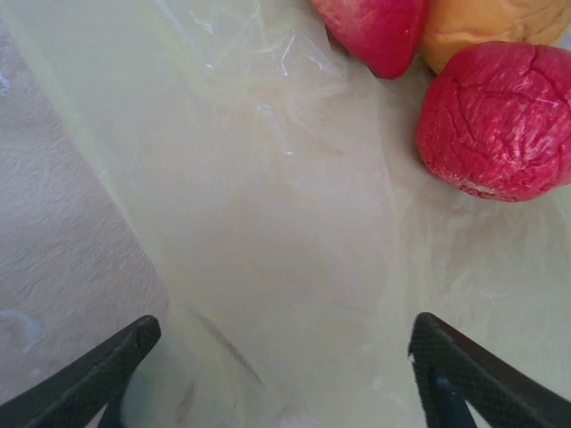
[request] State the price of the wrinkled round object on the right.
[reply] Can't tell from the photo.
[request] Given pixel (540, 374) and pixel (80, 224), return the one closer to the camera. Format: JSON
[reply] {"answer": "pixel (80, 224)"}
[request] please estimate depth for the point at (495, 120)
I need it in mm. Format: JSON
[reply] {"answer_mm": 128}
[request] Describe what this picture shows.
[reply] Two black gripper fingers reach over a thin, pale yellowish translucent sheet on a grey surface, with two red objects and an orange one that look like fruit or vegetables near the top right.
[request] Please determine how far apart the point at (495, 120) and pixel (32, 88) are. I need it in mm. Format: JSON
[reply] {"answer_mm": 163}
